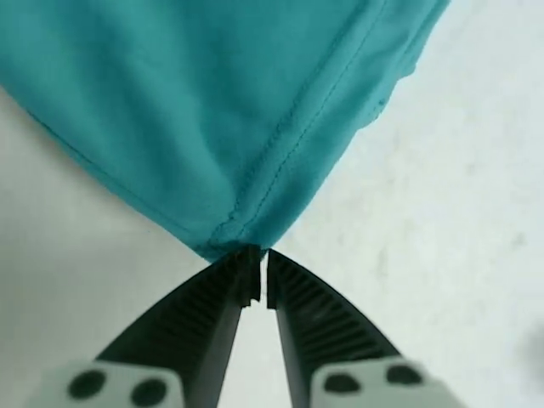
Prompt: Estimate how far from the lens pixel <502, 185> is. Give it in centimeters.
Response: 15.9 centimeters

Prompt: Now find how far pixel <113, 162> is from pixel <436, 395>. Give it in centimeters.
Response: 12.5 centimeters

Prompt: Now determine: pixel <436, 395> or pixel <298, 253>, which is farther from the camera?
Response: pixel <298, 253>

